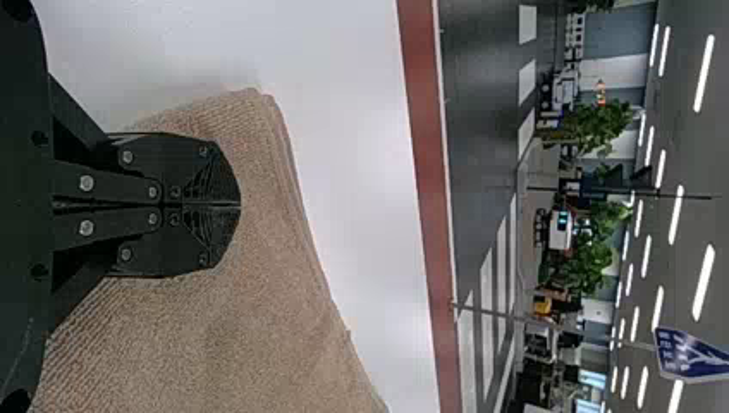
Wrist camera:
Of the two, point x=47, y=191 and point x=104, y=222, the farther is point x=104, y=222.
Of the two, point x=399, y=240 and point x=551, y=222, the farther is point x=551, y=222.
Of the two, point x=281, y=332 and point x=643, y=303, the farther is point x=643, y=303.
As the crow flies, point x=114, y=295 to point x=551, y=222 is 305 inches.
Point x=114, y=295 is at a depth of 6 inches.
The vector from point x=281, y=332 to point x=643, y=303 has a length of 340 inches.
